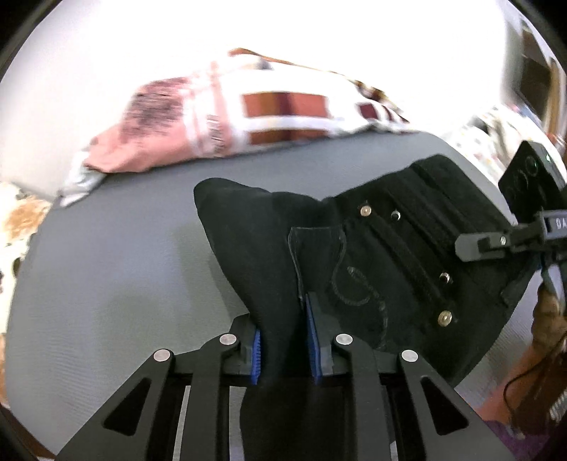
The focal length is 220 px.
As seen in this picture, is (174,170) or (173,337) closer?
(173,337)

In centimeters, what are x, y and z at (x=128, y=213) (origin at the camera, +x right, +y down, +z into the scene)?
(-25.4, -4.3, 28.8)

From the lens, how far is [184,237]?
10.04 inches

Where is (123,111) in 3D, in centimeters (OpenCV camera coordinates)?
(-39.5, -31.3, 35.5)

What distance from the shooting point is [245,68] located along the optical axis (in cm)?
32.8

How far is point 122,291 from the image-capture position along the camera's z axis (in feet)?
0.664

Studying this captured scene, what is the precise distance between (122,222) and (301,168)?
30.7 cm

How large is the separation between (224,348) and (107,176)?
0.536 m

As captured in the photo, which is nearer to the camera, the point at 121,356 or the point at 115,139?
the point at 121,356

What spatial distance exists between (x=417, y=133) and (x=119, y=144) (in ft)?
2.505

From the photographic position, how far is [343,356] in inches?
2.69

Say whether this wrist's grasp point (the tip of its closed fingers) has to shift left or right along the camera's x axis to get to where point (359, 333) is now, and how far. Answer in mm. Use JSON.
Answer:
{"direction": "right", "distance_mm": 52}

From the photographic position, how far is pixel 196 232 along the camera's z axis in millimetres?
260

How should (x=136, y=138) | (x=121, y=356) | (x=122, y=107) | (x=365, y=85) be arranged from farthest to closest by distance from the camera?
(x=365, y=85) > (x=122, y=107) > (x=136, y=138) > (x=121, y=356)

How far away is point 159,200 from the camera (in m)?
0.305

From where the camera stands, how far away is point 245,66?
0.329 m

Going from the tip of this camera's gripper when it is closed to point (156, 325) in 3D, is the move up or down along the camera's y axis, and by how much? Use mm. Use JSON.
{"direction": "down", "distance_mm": 52}

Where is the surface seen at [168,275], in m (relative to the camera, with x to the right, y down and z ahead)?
(-0.131, 0.040, 0.219)

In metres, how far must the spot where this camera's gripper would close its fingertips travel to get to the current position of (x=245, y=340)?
0.054

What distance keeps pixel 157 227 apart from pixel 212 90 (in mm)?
250

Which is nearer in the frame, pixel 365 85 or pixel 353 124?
pixel 353 124

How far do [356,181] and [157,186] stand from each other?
0.339m

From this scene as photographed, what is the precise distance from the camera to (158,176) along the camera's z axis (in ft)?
1.148

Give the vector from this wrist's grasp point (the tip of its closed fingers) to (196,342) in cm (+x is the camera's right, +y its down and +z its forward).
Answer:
(-8.0, 5.9, 4.3)

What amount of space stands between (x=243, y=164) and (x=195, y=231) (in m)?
0.160

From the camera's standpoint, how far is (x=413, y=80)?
0.462 meters

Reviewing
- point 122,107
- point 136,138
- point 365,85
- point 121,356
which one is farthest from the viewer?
point 365,85
